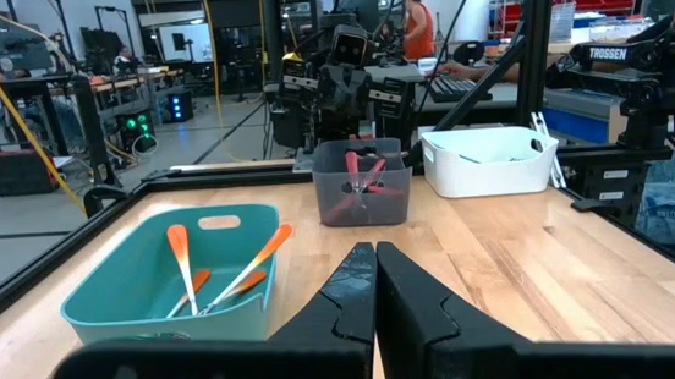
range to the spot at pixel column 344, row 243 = 51.7 centimeters
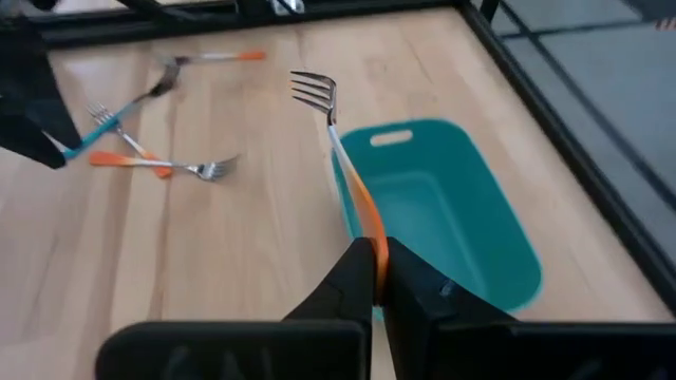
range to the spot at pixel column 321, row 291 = 7.0 centimeters
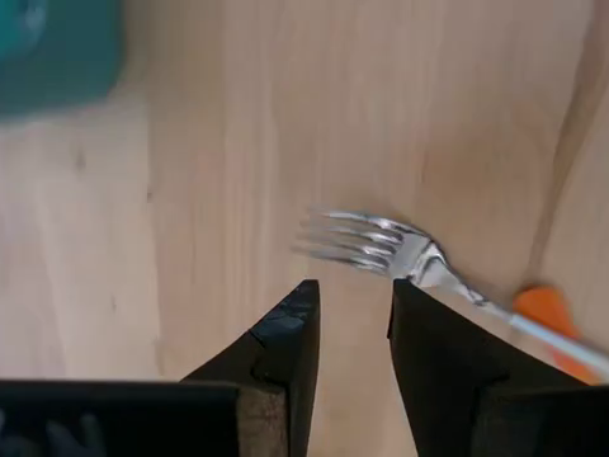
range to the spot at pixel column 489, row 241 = 16.2 centimeters
